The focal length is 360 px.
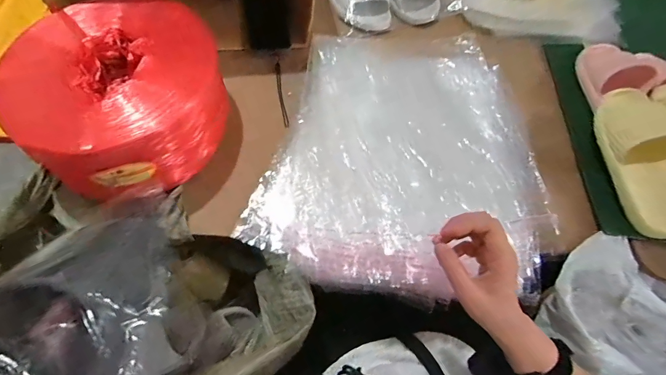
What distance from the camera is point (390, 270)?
18.53 inches

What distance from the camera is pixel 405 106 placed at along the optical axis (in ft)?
2.044

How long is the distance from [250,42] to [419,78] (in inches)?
13.00

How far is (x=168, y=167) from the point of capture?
54.2 centimetres

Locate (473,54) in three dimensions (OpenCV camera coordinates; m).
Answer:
(0.261, -0.246, 0.670)

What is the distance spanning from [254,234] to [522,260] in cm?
37.6

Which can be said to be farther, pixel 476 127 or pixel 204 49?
pixel 476 127

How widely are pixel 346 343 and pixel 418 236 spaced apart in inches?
8.91

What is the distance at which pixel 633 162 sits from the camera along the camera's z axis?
0.650 m

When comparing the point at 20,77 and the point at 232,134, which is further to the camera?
the point at 232,134

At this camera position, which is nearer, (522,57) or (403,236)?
(403,236)

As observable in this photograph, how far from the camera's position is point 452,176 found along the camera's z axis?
54.8cm

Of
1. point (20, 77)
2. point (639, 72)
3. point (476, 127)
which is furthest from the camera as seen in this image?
point (639, 72)

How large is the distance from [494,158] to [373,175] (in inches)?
7.78

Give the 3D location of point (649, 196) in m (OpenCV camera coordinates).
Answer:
(0.600, 0.016, 0.678)

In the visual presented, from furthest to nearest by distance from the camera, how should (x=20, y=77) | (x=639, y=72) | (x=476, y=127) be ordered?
(x=639, y=72)
(x=476, y=127)
(x=20, y=77)

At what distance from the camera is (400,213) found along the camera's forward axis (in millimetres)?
506

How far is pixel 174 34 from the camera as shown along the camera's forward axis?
0.513 metres

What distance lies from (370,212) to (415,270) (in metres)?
0.097

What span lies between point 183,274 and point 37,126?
0.303 meters

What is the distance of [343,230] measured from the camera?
0.481m

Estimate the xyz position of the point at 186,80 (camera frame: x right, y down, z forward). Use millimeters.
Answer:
(-211, -155, 527)

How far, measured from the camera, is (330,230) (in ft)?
1.560
